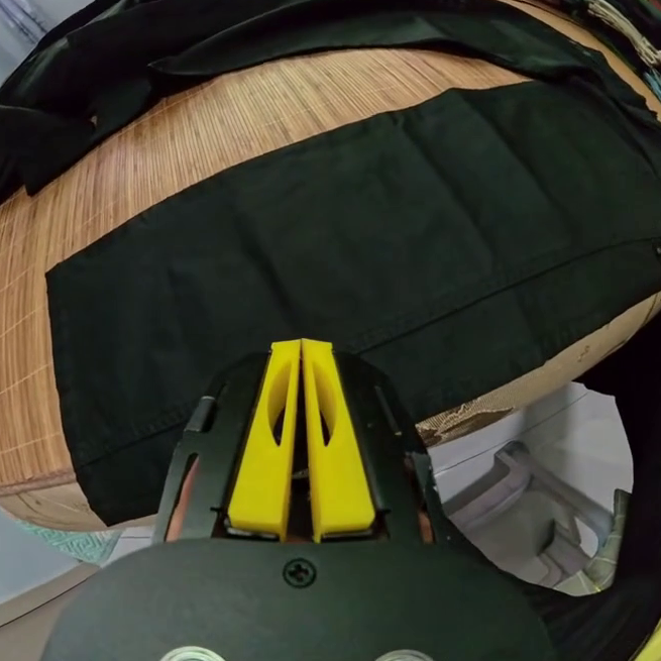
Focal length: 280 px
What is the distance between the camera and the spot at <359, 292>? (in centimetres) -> about 17.2 cm
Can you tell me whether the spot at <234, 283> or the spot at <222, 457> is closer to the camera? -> the spot at <222, 457>
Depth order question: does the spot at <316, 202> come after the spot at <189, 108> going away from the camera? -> no
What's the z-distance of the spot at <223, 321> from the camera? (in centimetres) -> about 17.3 cm
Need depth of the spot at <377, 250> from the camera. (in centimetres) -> about 17.6 cm
